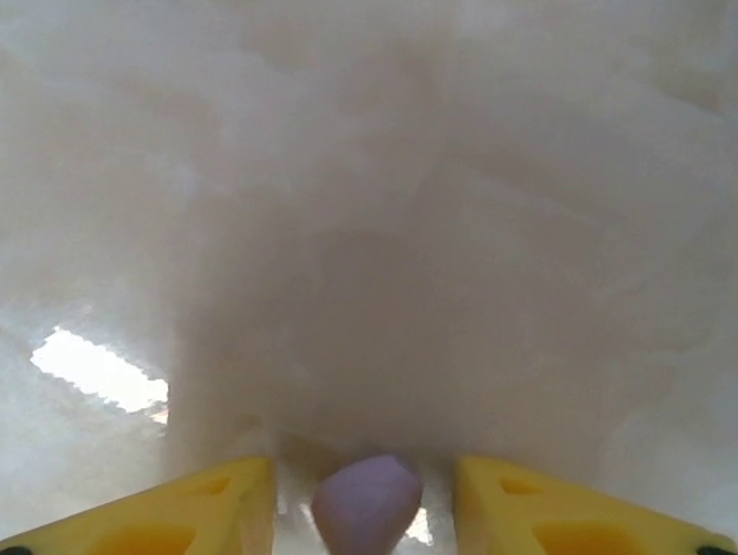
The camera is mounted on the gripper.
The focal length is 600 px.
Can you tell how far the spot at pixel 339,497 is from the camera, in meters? From the lens, the spot at pixel 339,497 is about 0.085 m away.
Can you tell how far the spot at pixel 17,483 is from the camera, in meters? From the lens, the spot at pixel 17,483 is about 0.094 m away.
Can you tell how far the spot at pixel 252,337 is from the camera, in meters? From the lens, the spot at pixel 252,337 is about 0.088 m away.
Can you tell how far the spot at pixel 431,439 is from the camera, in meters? From the lens, the spot at pixel 431,439 is about 0.092 m away.
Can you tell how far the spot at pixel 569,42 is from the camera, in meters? From the lens, the spot at pixel 569,42 is about 0.078 m away.
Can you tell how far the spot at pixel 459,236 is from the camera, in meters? From the lens, the spot at pixel 459,236 is about 0.084 m away.
